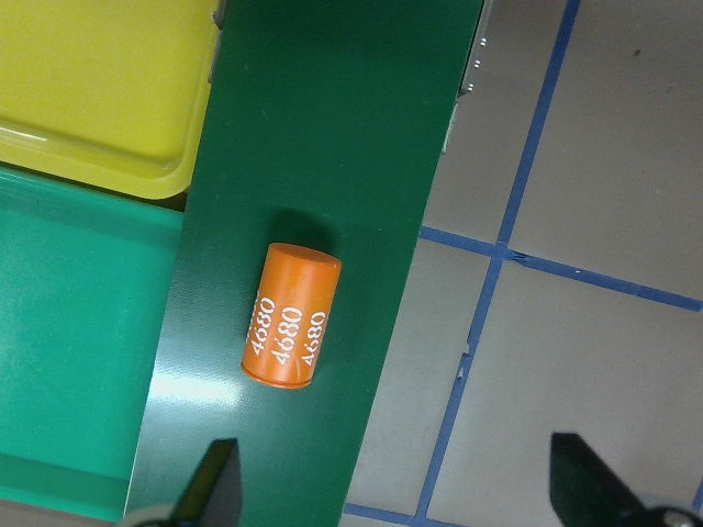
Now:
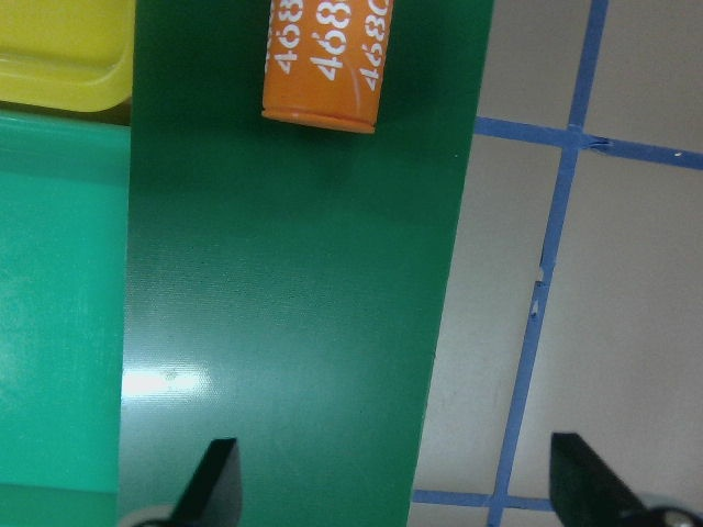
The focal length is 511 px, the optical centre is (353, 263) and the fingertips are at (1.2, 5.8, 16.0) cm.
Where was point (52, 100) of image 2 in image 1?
[120, 187]
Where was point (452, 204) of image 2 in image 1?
[393, 308]
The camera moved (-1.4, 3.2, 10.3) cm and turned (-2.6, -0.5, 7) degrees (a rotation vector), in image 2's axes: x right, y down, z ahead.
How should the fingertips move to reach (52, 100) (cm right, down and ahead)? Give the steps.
Same point in image 1: (120, 187)
Lens distortion: small
With the camera's turn undone = (120, 187) rotated by (2.6, 0.5, -7) degrees = (115, 192)
Parallax in y = 192 - 100 = 92 px
Pixels from centre = 192 - 263 = -71 px
Depth = (focal length * move down - pixels from centre * move ahead) / parallax = (511 * 3.2 - (-71) * 10.3) / 92 = (1635.2 - (-731.3)) / 92 = 2366.5 / 92 = 25.7 cm
Right of the camera = (x - centre x) * depth / focal length = (52 - 353) * 25.7 / 511 = -15.1 cm
Down from the camera = (y - centre y) * depth / focal length = (100 - 263) * 25.7 / 511 = -8.2 cm
Offset = (right, down, depth) - fingertips = (-15.1, -8.2, 25.7) - (1.2, 5.8, 16.0) = (-16.3, -14.0, 9.7) cm
Is that point where the fingertips would close? no
